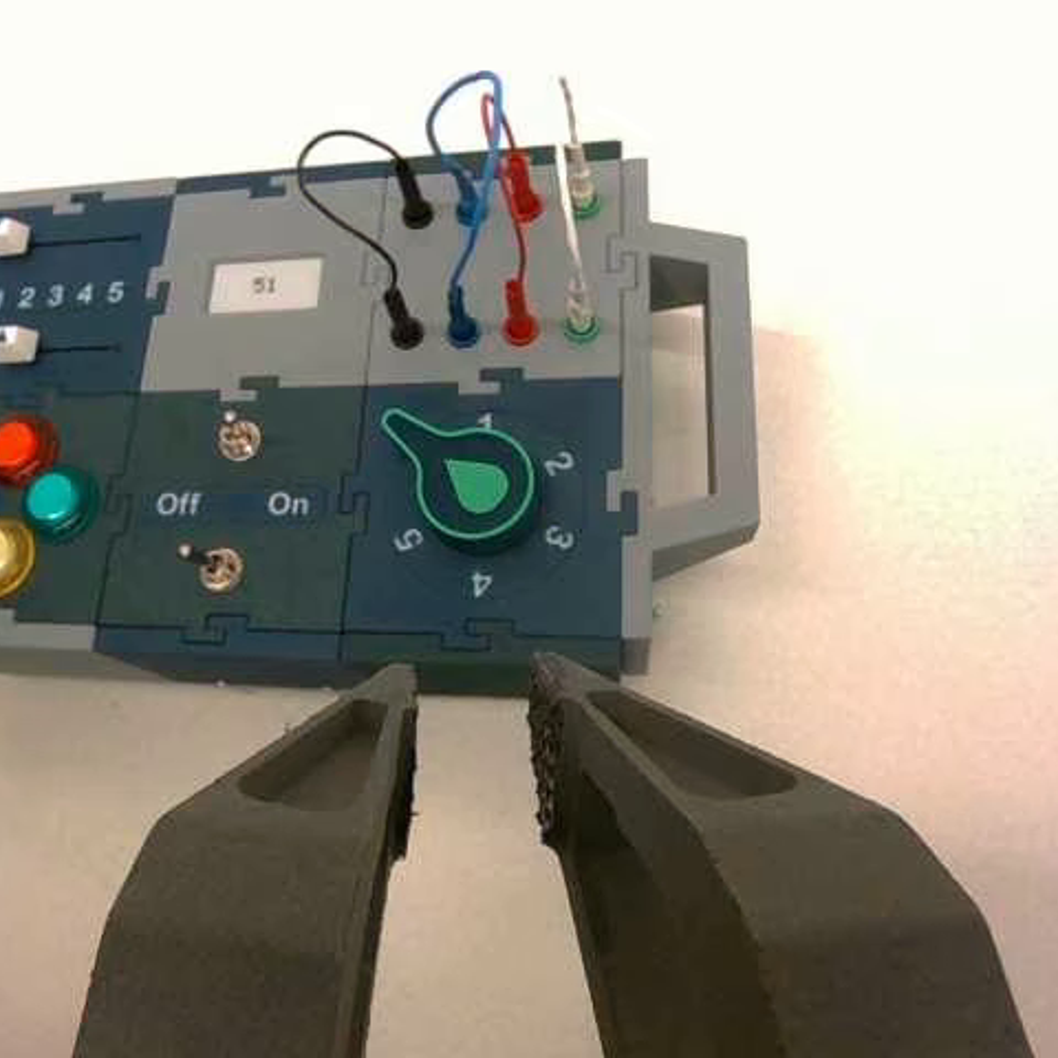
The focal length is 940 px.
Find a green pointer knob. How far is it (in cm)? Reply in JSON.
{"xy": [479, 490], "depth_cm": 32.6}
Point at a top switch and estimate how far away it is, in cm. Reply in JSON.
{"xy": [5, 232], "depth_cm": 42.3}
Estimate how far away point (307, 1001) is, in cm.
6.9
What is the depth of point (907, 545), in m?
0.389
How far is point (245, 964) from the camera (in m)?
0.070
